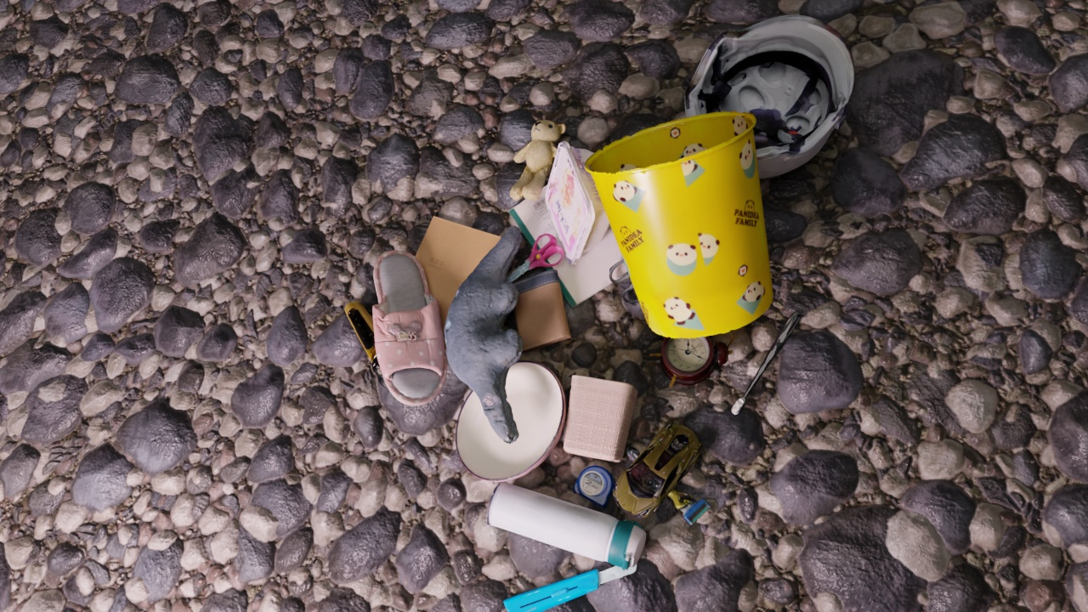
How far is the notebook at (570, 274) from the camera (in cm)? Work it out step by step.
Edges: (541, 196), (602, 290)
Actual size: about 18.3 cm
Apparent size = sqrt((602 - 541)^2 + (290 - 196)^2) = 112 px
Focal length: about 780 px
Depth = focal length * actual size / apparent size = 780 * 18.3 / 112 = 127.4 cm
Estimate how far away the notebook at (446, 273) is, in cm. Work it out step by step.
Edges: (500, 236), (443, 321)
Actual size: about 17.0 cm
Apparent size = sqrt((500 - 443)^2 + (321 - 236)^2) = 102 px
Depth = focal length * actual size / apparent size = 780 * 17.0 / 102 = 130.0 cm
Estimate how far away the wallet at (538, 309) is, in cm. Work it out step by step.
Edges: (529, 271), (548, 344)
Actual size: about 11.9 cm
Apparent size = sqrt((548 - 529)^2 + (344 - 271)^2) = 75 px
Depth = focal length * actual size / apparent size = 780 * 11.9 / 75 = 123.8 cm
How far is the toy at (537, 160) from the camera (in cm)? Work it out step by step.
Edges: (548, 120), (517, 201)
Actual size: about 14.5 cm
Apparent size = sqrt((548 - 517)^2 + (201 - 120)^2) = 87 px
Depth = focal length * actual size / apparent size = 780 * 14.5 / 87 = 130.0 cm
